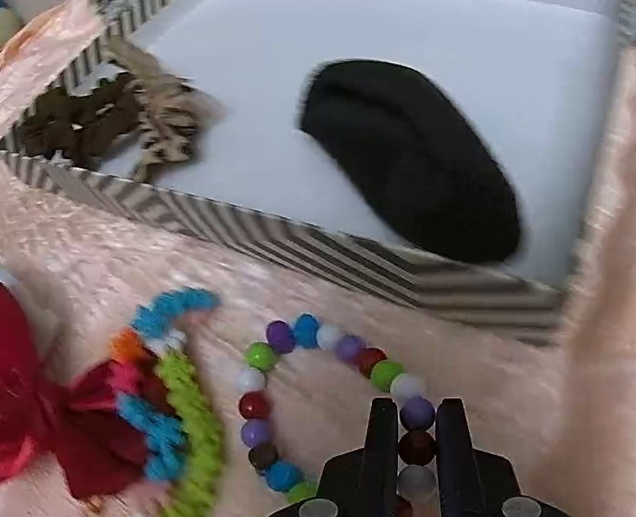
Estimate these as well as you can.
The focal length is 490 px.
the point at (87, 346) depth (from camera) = 18.9 cm
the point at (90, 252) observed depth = 22.4 cm
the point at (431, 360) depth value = 14.8 cm
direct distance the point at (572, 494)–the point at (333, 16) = 29.3 cm
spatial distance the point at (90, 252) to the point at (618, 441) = 23.1 cm
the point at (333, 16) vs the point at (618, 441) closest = the point at (618, 441)
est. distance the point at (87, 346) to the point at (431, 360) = 14.0 cm
